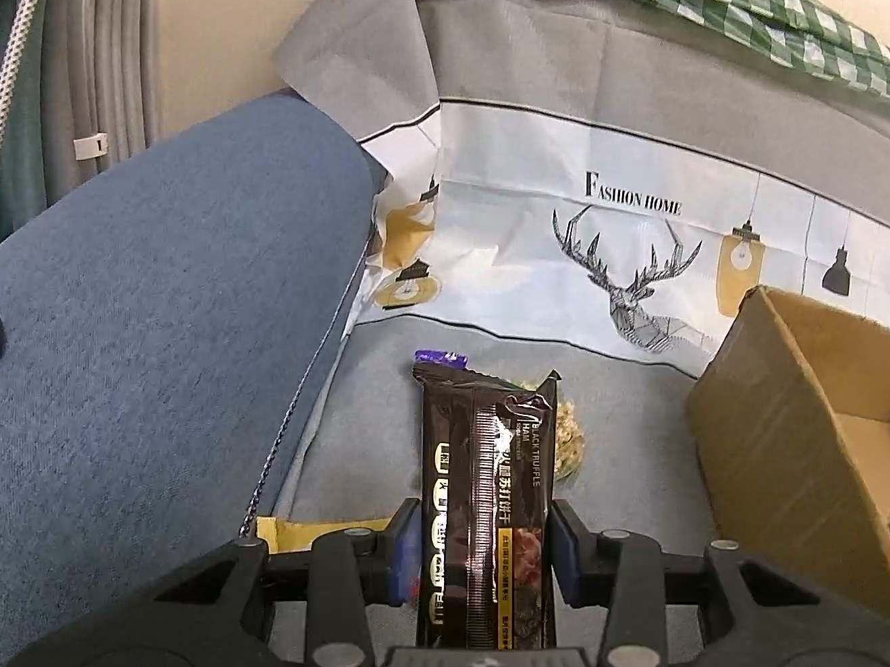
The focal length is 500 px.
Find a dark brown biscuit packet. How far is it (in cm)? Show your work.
Pixel: (486, 500)
Edge pixels: (421, 502), (553, 502)
Apparent size = 553 − 421 = 132 px
Actual size ≈ 3.9 cm
Distance = focal length × actual size / apparent size = 500 × 3.9 / 132 = 14.8 cm
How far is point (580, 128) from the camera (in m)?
0.485
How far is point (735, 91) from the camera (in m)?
0.460
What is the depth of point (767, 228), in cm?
53.6
